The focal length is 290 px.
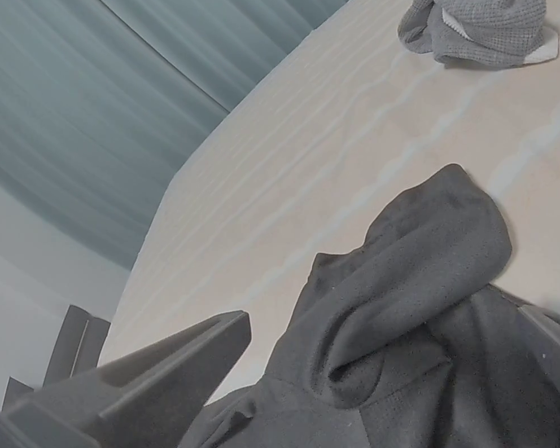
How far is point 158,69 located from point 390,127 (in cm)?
145.8

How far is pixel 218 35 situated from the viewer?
120.5 centimetres

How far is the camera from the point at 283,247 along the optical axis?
279 mm

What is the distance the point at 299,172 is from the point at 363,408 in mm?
250

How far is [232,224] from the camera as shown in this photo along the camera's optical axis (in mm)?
416

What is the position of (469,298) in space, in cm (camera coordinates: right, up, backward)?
(8.5, -3.9, -11.7)

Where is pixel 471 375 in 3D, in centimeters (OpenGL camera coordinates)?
(7.3, -6.8, -10.0)

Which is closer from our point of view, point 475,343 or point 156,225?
point 475,343

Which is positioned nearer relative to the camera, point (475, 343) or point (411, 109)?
point (475, 343)

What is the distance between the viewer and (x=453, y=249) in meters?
0.13

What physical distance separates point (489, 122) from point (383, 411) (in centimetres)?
18.2

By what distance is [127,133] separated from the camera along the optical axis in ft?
5.20

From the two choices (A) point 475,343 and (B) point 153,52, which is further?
(B) point 153,52

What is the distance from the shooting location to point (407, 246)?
0.14 metres

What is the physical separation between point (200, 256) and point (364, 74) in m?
0.35

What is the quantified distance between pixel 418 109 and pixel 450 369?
0.20 meters

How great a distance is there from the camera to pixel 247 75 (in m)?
1.33

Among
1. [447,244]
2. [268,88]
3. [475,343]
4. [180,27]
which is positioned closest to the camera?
[475,343]

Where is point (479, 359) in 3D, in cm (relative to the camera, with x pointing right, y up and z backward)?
(7.8, -6.1, -10.0)

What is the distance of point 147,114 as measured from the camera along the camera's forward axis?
1.50 metres

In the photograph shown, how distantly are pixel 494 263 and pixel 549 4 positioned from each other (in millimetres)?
248

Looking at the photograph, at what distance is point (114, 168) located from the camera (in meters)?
1.76

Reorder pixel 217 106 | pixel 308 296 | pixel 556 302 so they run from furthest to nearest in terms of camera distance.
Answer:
1. pixel 217 106
2. pixel 308 296
3. pixel 556 302
